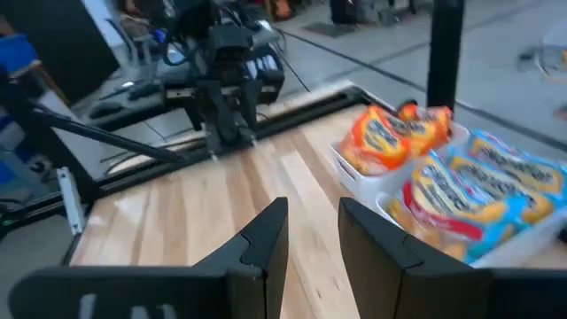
Query: Camera-to-table seen at [213, 195] range in meters?
Result: ~0.61 m
Query: what's the real distance the point at [511, 56] to the table seen at [213, 195]
Measure in meters.
Result: ~3.27 m
Query: Say the depth of the point at [373, 89]. Measure in meters.
Result: ~2.68 m
Query: Tell me the distance from the viewpoint to the point at [385, 169]. Measure in meters.
Result: ~0.47 m
Query: Depth of the point at [372, 71] minus depth of the point at [530, 181] in meters?
Result: ~2.71 m
Query: Tell me how far into the scene the point at [511, 56] sits, measured from the camera. Measure in meters.
Result: ~2.69 m
